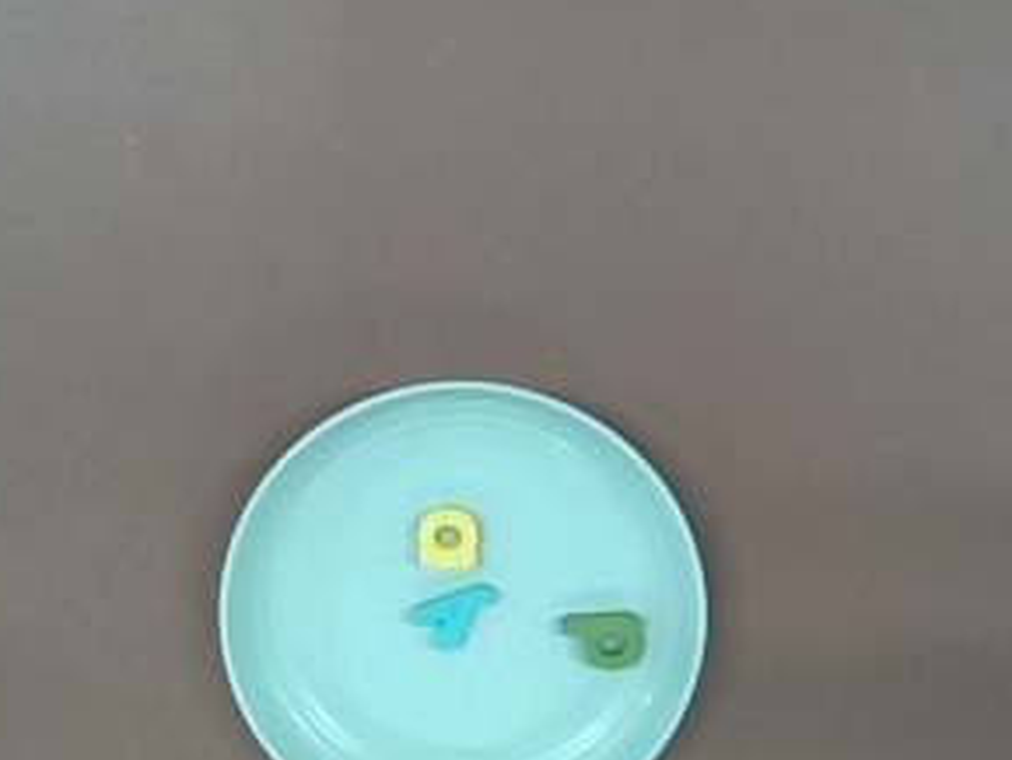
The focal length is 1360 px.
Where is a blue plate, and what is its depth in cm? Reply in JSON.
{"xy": [460, 614], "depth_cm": 57.0}
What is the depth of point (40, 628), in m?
0.582
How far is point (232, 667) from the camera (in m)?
0.557
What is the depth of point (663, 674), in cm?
56.5
